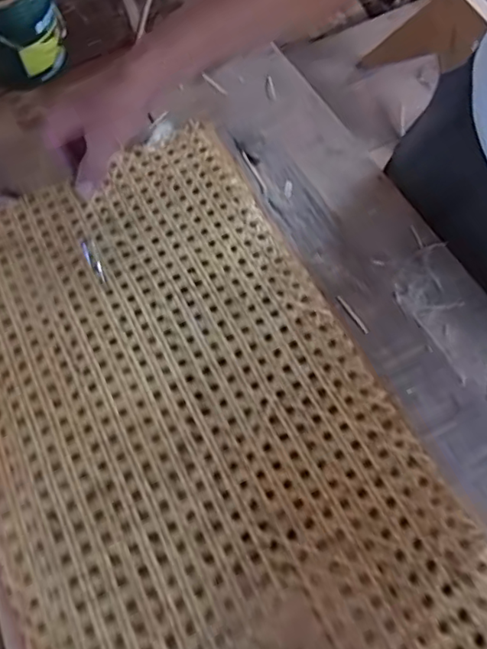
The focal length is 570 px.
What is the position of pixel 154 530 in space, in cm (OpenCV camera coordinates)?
(-6.3, 12.8, 42.1)

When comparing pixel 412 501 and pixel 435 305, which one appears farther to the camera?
pixel 435 305

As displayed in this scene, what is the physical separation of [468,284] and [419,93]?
1.234 meters

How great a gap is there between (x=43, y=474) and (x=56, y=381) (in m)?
0.063

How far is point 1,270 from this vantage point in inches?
18.34

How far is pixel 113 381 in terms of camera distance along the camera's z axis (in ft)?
1.469

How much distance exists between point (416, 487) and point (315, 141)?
40.2 cm

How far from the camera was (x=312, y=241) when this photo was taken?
55.2 cm

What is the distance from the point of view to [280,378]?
18.36 inches

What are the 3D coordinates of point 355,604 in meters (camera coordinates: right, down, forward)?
(0.065, 0.165, 0.430)

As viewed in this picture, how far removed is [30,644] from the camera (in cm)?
39.8

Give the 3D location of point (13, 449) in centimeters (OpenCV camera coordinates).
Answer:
(-16.7, 8.4, 42.4)

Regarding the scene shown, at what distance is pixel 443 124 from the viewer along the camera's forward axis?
58.5 cm

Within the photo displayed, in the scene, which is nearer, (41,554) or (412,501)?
(41,554)

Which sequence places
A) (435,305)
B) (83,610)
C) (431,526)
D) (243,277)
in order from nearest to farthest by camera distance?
(83,610), (431,526), (243,277), (435,305)

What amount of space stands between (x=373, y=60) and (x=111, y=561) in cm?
152.7

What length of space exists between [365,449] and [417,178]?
356 millimetres

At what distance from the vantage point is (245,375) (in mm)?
465

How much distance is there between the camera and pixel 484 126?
1.651 feet

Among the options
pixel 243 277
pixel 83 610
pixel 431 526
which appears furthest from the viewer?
pixel 243 277

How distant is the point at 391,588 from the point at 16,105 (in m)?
1.529

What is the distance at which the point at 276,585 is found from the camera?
0.427 meters

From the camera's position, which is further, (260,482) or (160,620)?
(260,482)
